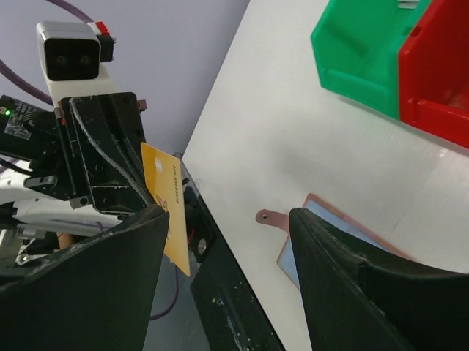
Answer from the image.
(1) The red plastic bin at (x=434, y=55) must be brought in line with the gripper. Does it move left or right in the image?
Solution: left
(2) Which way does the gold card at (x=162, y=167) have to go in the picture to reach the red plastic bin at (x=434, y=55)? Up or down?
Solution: up
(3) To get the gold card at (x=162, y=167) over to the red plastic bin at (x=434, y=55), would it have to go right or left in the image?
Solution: right
